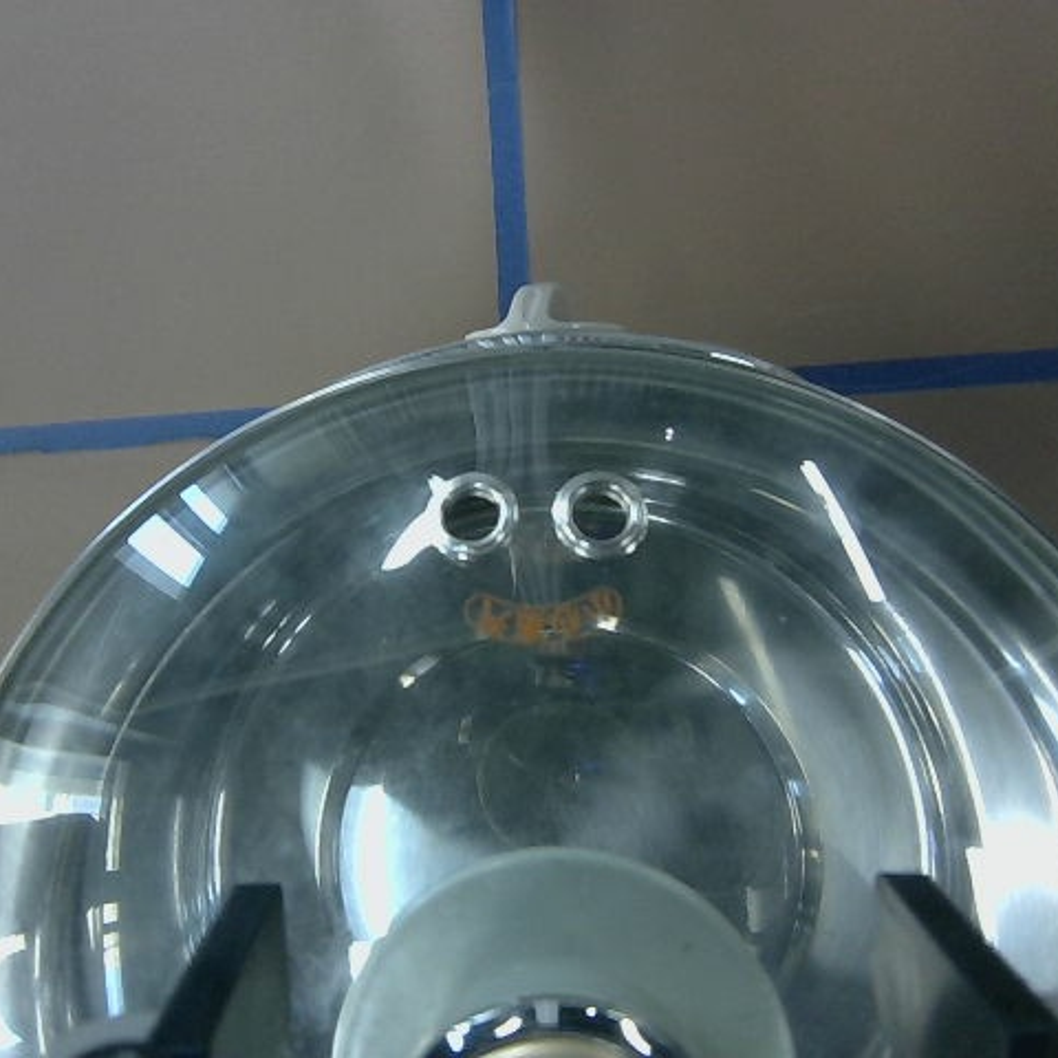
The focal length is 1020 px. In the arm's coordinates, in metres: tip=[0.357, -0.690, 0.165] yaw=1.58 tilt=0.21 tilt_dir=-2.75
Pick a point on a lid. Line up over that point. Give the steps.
Lid: at (602, 486)
Where the gripper would land: (573, 905)
Error right in the image ≈ 0.007 m
Error up in the image ≈ 0.070 m
Image right, in the arm's axes = (cos(yaw), sin(yaw)) = (cos(1.58), sin(1.58)) = (-0.009, 1.000)
Image up, in the arm's axes = (-sin(yaw), cos(yaw)) = (-1.000, -0.009)
Move = error right × image right + error up × image up = 0.007 × (-0.009, 1.000) + 0.070 × (-1.000, -0.009) = (-0.070, 0.006) m
Goal = tip + move = (0.357, -0.690) + (-0.070, 0.006) = (0.287, -0.684) m
Distance to move = √((-0.070)² + 0.006²) = 0.070 m
Already lined up (within 0.02 m)? 0.070 ≥ 0.02, so no
